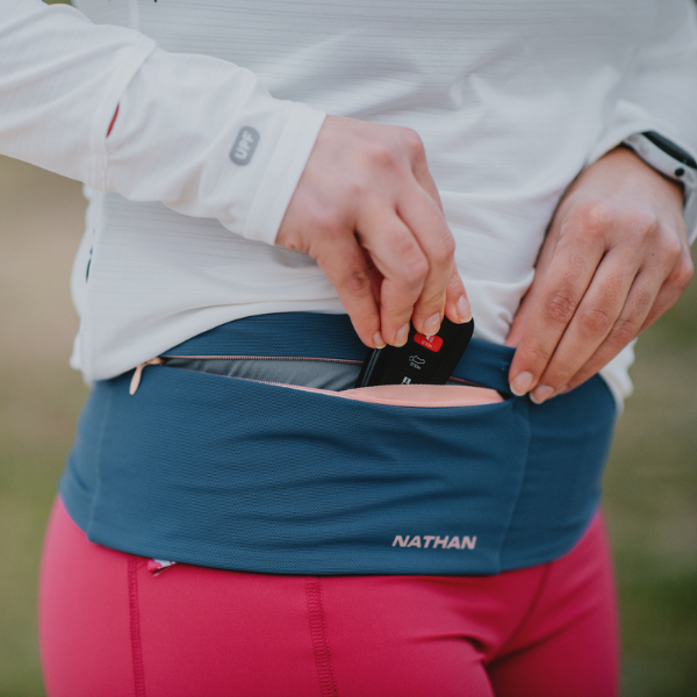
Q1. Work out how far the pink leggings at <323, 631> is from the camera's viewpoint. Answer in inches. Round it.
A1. 23 inches or so.

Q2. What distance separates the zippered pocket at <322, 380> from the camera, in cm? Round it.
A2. I'd estimate 61 centimetres.

